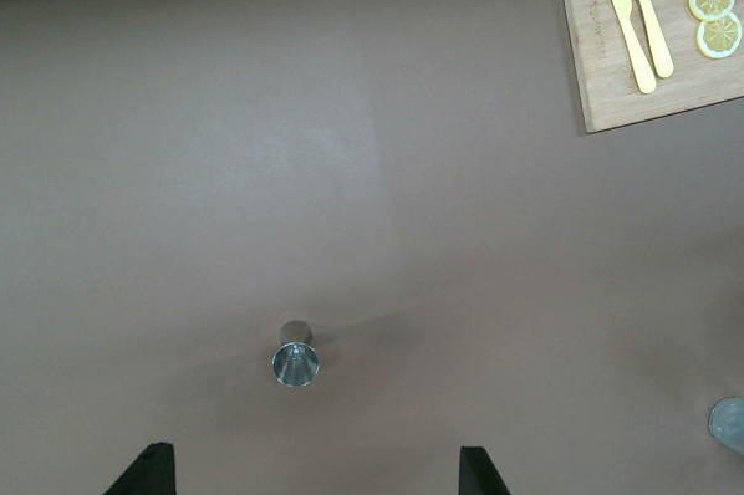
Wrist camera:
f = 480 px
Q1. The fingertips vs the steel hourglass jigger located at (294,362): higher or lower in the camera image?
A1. lower

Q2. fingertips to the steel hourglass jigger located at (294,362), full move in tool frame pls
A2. left: 48 millimetres, down: 62 millimetres and forward: 331 millimetres

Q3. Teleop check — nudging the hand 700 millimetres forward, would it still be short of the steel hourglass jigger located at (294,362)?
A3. nope

